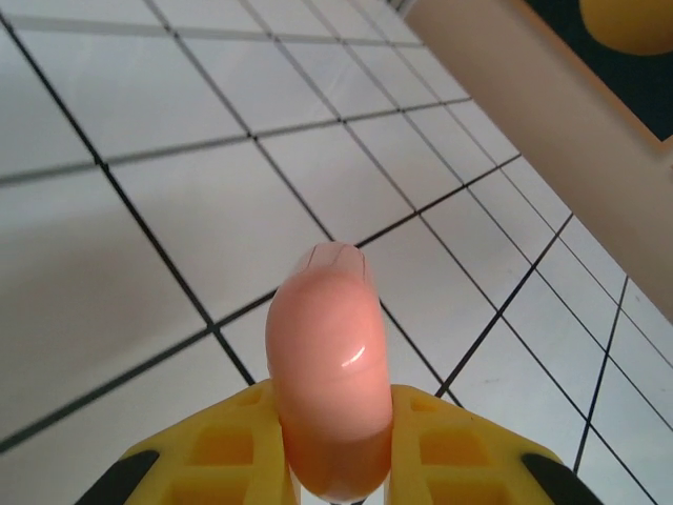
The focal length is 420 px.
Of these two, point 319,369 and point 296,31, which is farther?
point 296,31

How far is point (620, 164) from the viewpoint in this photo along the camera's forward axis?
542mm

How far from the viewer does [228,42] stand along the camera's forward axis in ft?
1.057

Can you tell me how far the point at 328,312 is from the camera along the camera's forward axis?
0.219ft

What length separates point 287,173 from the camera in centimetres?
27.6

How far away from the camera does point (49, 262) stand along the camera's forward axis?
168 millimetres

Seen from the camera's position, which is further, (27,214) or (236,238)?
(236,238)

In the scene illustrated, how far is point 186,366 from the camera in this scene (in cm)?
17.5

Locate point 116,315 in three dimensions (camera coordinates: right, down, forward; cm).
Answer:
(-9.0, 2.5, 17.1)

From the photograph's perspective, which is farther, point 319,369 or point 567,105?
point 567,105

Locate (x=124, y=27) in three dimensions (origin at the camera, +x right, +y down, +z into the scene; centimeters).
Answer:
(-13.6, -14.7, 26.8)

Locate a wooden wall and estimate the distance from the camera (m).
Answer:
[547,137], 0.583 m

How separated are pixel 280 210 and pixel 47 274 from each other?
0.125 metres

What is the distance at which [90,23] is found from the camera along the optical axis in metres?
0.254

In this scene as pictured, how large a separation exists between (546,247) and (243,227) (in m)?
0.334

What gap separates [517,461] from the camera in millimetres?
61

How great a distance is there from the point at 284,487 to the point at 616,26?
2.124 ft

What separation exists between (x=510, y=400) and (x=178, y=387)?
0.694ft
